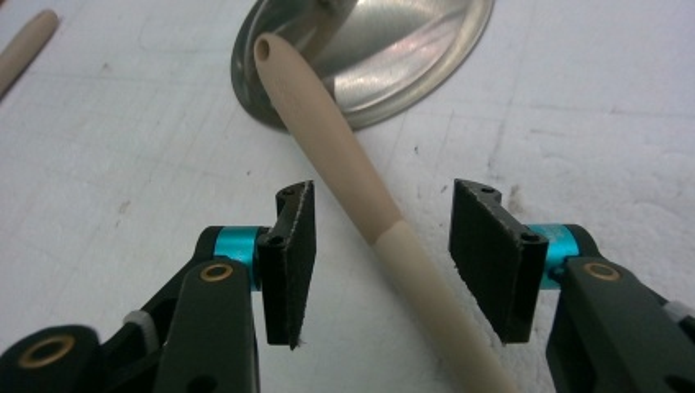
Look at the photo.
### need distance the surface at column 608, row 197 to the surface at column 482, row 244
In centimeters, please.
roughly 6.2 cm

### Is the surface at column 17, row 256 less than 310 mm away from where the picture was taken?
yes

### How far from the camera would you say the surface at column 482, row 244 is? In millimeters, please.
roughly 83 mm

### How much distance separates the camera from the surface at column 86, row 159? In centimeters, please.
roughly 23.4 cm

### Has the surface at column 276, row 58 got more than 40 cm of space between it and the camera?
no

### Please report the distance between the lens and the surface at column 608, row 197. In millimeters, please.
roughly 114 mm

